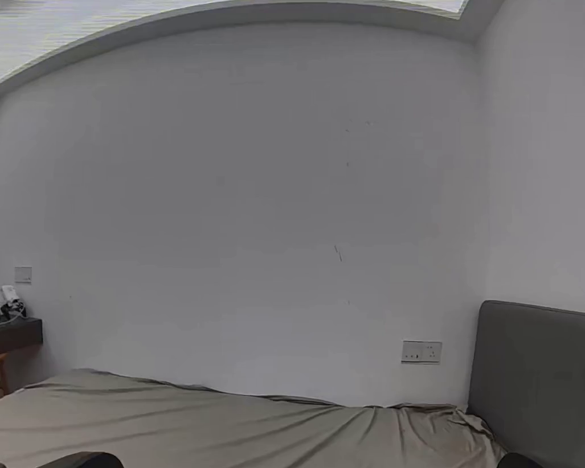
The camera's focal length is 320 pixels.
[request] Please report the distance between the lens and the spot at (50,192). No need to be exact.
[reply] roughly 156 cm
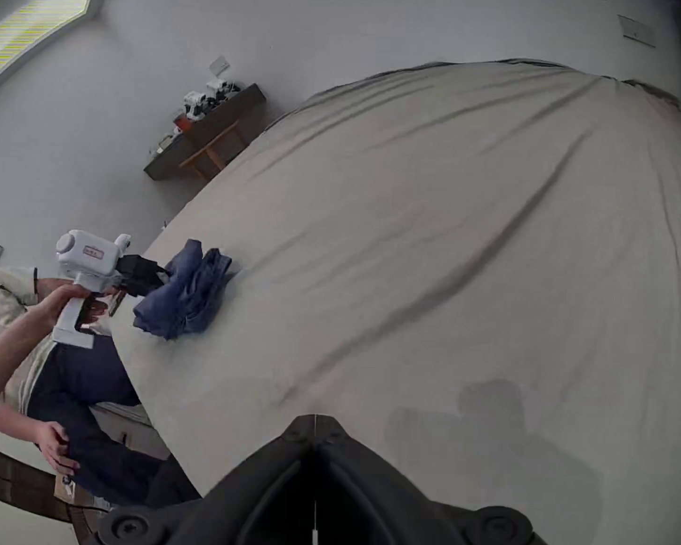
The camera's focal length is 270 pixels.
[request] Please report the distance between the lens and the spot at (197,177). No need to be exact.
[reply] roughly 201 cm
